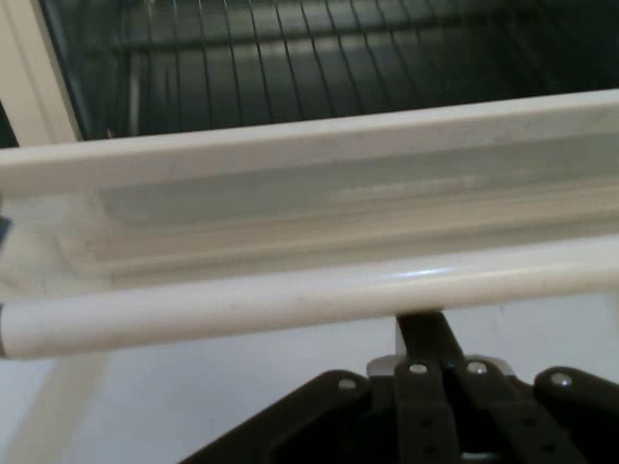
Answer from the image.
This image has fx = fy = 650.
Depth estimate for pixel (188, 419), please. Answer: About 39.2 cm from the camera.
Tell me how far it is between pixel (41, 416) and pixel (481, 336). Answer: ~27.8 cm
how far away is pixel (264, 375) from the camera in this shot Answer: It's about 41.2 cm away.
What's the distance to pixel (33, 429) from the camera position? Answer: I'd estimate 39.0 cm.
